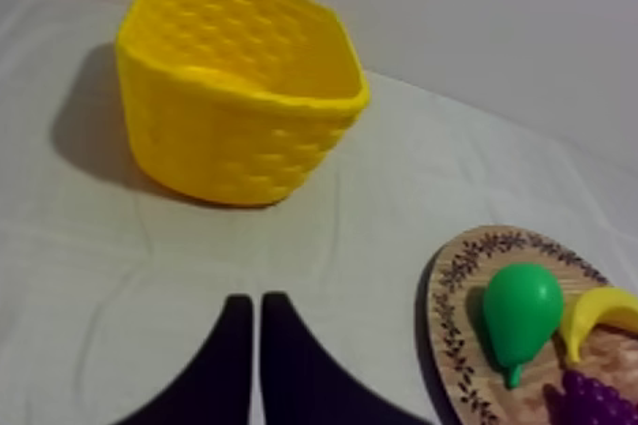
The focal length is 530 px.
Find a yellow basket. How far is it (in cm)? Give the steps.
Location: (251, 127)
Edges: (116, 46), (342, 134)
Apparent size = √((342 − 116)² + (134 − 46)²) = 243 px
Physical size ≈ 17.4 cm
Distance from the camera = focal length × physical size ÷ apparent size = 530 × 17.4 ÷ 243 = 38.0 cm
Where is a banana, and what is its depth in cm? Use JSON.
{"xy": [607, 305], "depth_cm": 41.6}
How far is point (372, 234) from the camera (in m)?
0.453
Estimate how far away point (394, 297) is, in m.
0.402
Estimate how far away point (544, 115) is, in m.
0.734
